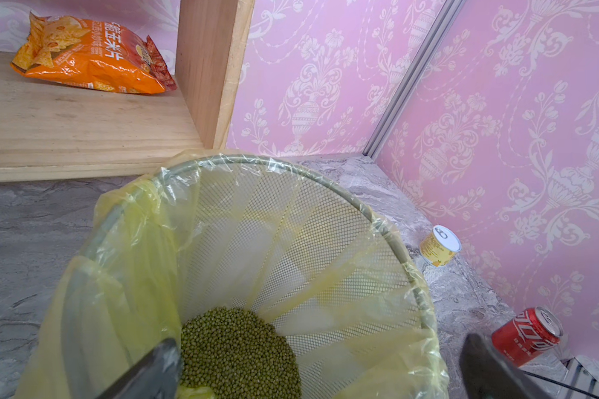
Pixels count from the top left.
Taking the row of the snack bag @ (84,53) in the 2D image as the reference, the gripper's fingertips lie below it.
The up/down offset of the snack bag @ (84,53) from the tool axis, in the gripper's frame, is 68 mm up.
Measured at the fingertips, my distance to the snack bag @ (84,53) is 386 mm.
